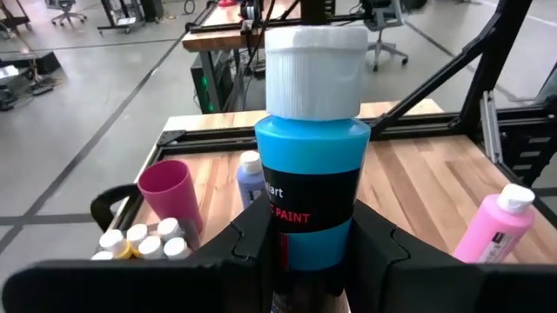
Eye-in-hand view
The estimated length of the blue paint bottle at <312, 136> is 2.6 in.
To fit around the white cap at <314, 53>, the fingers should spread 0.9 in.
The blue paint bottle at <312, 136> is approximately 1.1 in in width.
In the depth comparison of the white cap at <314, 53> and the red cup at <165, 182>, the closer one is the white cap.
